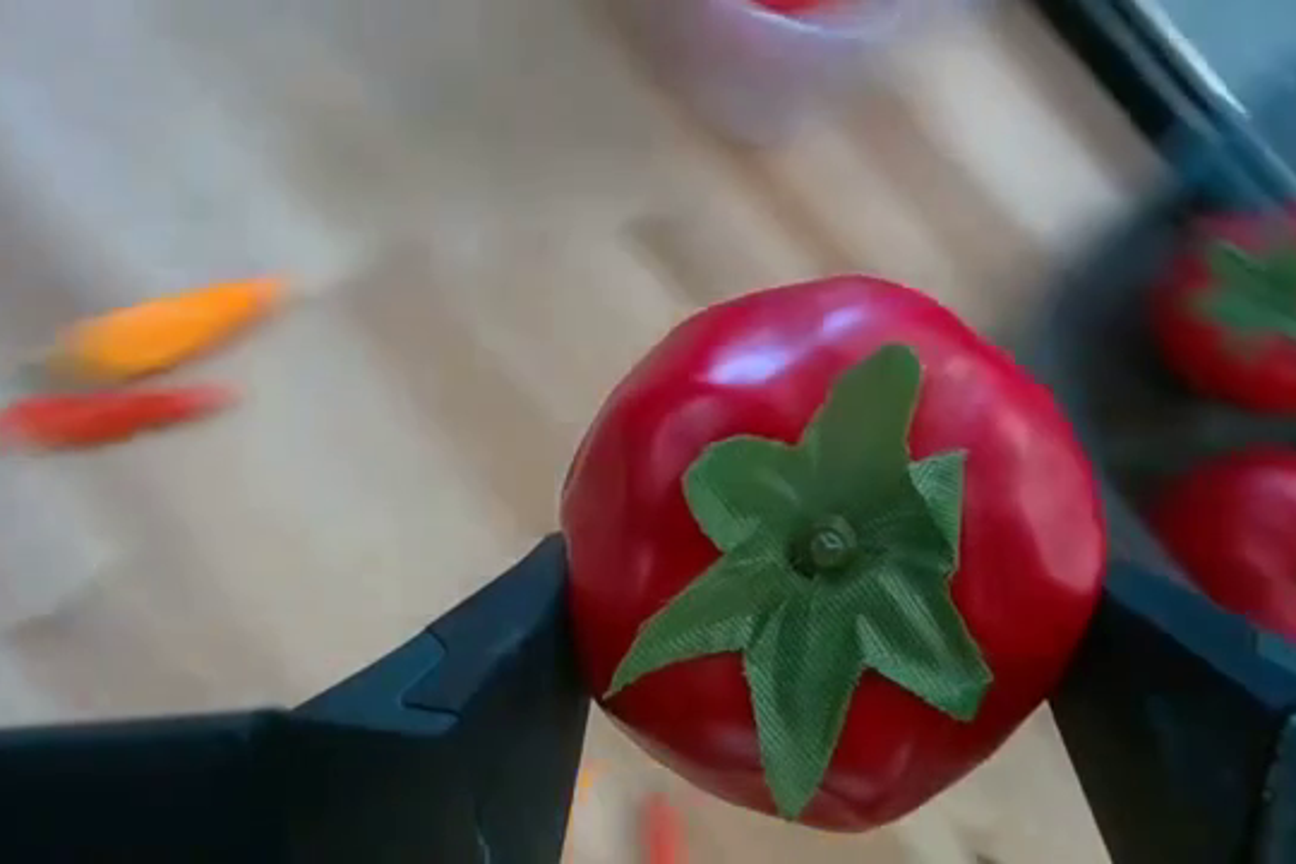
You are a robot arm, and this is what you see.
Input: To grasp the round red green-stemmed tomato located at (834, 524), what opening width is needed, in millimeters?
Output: The round red green-stemmed tomato located at (834, 524): about 56 millimeters.
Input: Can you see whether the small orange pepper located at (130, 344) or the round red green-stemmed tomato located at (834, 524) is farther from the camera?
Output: Probably the small orange pepper.
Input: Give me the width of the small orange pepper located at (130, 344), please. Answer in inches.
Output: About 0.8 inches.
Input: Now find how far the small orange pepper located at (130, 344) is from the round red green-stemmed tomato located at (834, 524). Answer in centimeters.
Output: 25.0 centimeters
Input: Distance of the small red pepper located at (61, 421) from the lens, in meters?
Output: Around 0.227 meters.
